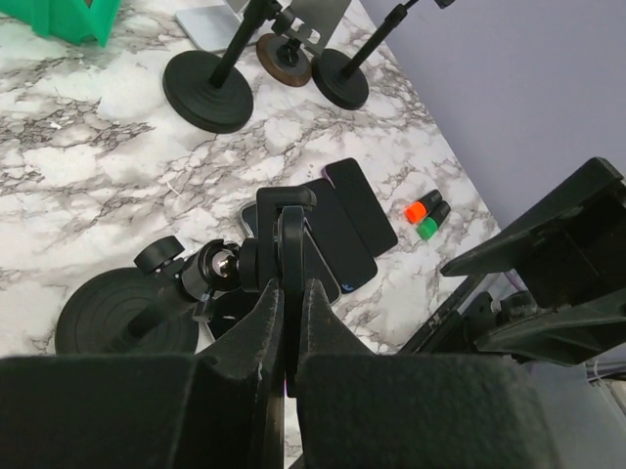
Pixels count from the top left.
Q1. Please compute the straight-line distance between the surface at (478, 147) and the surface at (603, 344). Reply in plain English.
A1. About 60.1 centimeters apart.

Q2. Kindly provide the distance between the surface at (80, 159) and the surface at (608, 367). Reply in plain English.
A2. Somewhere around 92.5 centimeters.

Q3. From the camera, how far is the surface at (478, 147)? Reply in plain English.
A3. About 76.3 centimeters from the camera.

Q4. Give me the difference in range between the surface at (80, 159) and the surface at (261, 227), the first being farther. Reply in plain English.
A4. Depth difference is 20.0 centimeters.

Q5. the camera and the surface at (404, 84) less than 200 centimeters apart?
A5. yes

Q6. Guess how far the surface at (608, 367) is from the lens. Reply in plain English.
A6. I'd estimate 72.7 centimeters.

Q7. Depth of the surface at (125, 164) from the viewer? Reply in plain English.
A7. Estimated at 38.6 centimeters.

